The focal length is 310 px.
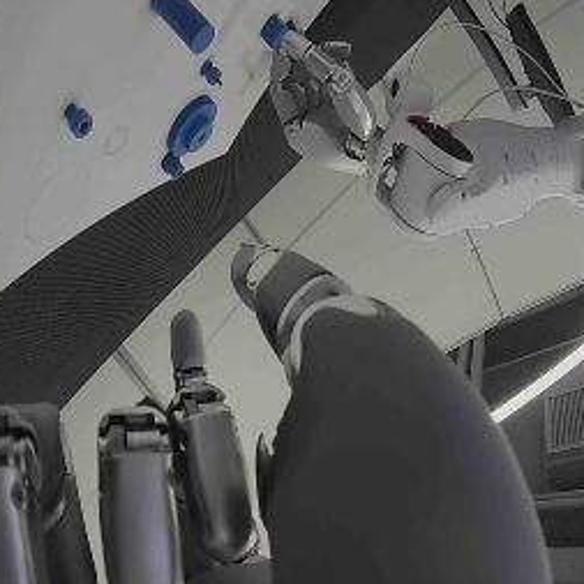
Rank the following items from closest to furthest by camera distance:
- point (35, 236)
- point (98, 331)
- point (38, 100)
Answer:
point (38, 100) < point (35, 236) < point (98, 331)

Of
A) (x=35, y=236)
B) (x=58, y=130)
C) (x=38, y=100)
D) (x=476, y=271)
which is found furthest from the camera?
(x=476, y=271)

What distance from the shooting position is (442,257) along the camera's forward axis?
4.579ft

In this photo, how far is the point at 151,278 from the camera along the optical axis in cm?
65.2

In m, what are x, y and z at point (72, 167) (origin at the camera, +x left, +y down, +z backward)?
(0.160, -0.084, -0.197)

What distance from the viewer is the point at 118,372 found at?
3.571 ft

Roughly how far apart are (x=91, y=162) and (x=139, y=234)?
8.89 inches

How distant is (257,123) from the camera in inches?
20.33

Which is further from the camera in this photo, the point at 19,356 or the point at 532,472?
the point at 532,472

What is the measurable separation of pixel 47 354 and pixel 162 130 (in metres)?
0.331

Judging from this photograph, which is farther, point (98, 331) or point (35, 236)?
point (98, 331)

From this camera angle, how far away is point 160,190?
15.49 inches

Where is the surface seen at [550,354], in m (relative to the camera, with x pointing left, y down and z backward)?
(-2.365, 0.312, -2.278)

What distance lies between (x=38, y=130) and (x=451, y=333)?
1625 millimetres

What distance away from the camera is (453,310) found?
4.673 ft

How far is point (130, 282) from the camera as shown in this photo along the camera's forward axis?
54.8 cm

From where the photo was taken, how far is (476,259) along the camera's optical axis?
1353 millimetres

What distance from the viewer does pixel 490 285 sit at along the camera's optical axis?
135.6 centimetres

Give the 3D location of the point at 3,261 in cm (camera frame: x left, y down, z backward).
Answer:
(21.9, -3.3, -17.9)

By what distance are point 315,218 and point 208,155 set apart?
3.628ft

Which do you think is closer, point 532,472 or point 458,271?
point 458,271

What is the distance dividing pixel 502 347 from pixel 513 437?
0.669 metres

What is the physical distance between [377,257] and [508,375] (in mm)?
2014
